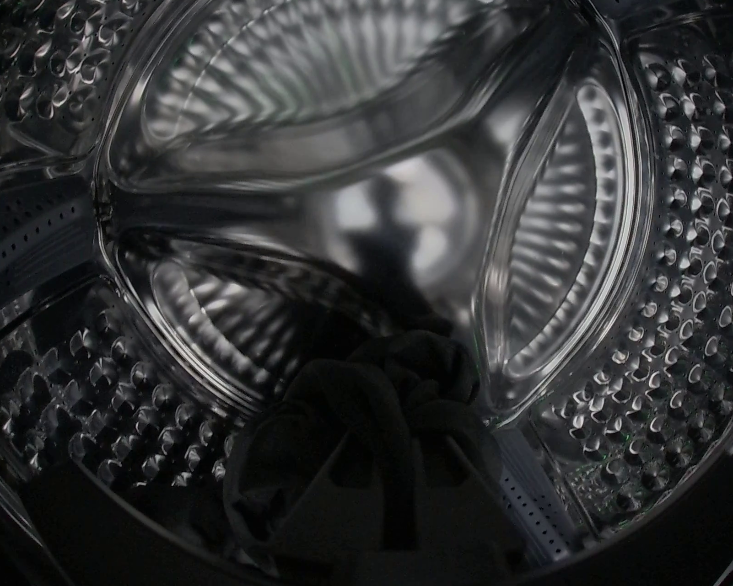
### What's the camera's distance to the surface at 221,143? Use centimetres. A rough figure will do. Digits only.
11

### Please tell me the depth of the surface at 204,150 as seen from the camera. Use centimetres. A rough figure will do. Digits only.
11

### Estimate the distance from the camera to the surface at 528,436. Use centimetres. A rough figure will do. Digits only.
20

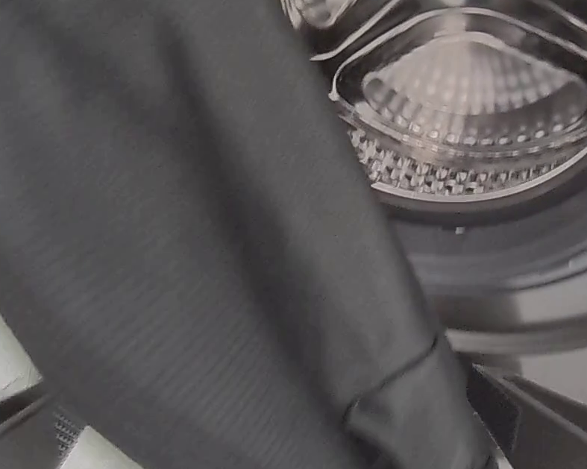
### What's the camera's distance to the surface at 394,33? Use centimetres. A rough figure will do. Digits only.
43

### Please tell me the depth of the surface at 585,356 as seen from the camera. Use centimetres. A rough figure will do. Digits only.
23

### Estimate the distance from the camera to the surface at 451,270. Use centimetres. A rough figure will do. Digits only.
26

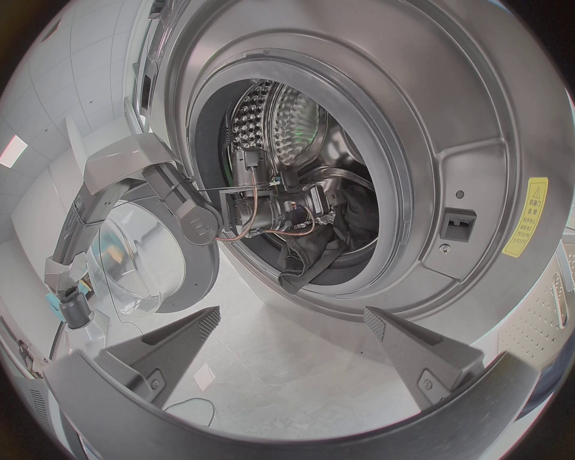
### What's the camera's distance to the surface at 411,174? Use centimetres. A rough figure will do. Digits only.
7

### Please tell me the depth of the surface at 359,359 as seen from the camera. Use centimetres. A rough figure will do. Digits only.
34

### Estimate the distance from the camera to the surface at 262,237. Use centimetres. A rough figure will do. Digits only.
35

